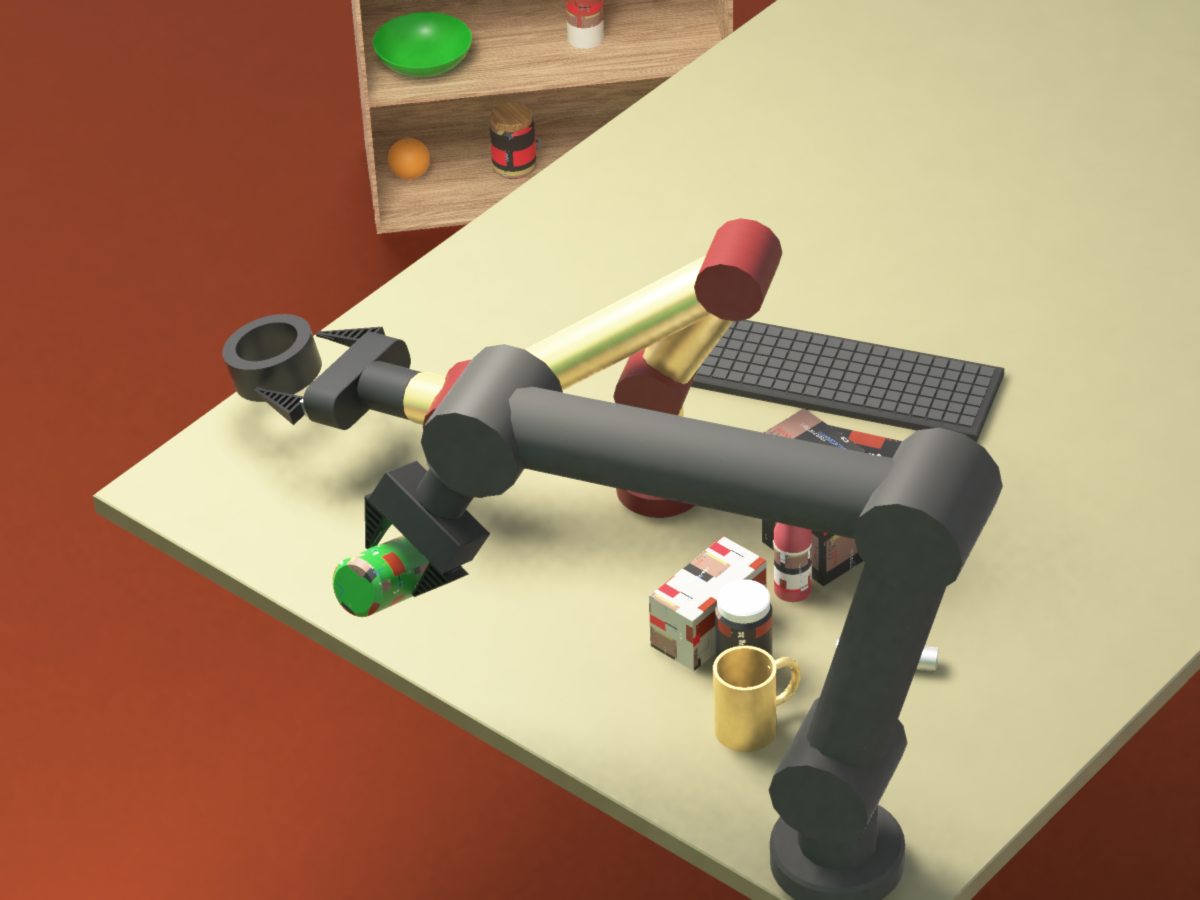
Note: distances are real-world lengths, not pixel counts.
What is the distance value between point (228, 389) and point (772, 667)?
79.38 inches

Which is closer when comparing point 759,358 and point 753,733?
point 753,733

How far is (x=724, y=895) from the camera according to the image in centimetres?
476.8

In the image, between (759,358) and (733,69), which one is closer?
(759,358)

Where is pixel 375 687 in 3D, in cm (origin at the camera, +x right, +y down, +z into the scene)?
(-32.2, 34.1, 509.2)

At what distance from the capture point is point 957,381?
4.240 meters

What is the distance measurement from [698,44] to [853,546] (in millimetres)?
1995

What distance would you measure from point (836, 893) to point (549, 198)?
1271 millimetres

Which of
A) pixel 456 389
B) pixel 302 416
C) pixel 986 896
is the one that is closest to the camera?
pixel 456 389

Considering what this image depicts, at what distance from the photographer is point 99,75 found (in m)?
6.285

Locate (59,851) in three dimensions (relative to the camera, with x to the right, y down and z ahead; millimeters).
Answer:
(-741, 551, 4870)

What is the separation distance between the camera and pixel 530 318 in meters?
4.382

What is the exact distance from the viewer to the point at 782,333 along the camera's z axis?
431.6 cm

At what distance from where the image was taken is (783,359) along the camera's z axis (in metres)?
4.282

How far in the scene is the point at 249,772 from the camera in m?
4.972

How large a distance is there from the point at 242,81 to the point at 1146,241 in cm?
226.2

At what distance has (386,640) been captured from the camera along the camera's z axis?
3956 millimetres

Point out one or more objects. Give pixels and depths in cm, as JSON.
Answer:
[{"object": "jar", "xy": [744, 617], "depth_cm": 381.9}, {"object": "mug", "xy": [749, 697], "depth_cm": 375.2}]
